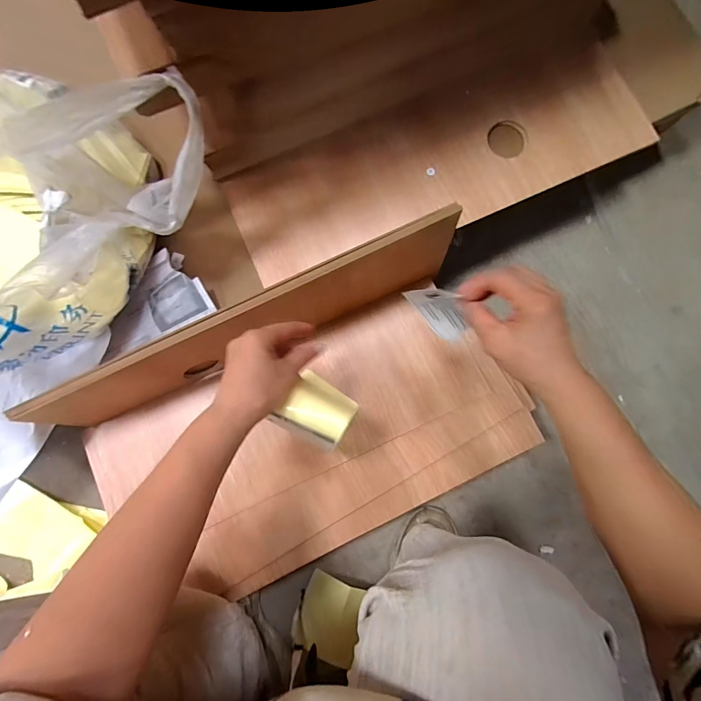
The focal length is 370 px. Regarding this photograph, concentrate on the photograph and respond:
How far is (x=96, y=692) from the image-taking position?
0.195 meters

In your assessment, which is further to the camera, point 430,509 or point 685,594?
point 430,509

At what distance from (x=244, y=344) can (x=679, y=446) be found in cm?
65.1

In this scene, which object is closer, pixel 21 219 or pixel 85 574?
pixel 85 574

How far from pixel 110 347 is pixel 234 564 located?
1.034 feet

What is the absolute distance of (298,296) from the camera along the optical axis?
0.421 meters

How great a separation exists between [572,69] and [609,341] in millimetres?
385

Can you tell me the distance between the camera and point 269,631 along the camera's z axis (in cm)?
51.2

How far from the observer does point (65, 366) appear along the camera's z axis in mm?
446

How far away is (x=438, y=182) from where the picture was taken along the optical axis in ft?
1.583

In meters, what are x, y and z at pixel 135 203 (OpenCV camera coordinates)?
(-0.227, -0.156, 0.388)

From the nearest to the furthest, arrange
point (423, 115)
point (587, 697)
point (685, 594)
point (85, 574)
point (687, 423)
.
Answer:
point (587, 697), point (85, 574), point (685, 594), point (423, 115), point (687, 423)

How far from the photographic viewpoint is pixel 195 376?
513mm

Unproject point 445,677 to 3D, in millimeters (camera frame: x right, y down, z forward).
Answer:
(46, 160, 182)

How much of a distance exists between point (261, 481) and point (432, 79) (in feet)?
1.887

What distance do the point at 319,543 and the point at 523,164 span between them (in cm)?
56.1

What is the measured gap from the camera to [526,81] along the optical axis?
1.649 ft

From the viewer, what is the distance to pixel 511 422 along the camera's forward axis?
524 mm

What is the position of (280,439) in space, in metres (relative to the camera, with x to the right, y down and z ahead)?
(-0.097, 0.122, 0.508)

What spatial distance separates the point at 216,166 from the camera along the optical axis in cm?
45.3

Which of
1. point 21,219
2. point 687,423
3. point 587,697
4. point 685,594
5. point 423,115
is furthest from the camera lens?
point 687,423

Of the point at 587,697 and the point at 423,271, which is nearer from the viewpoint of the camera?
the point at 587,697

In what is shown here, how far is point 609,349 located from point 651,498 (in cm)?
38.6
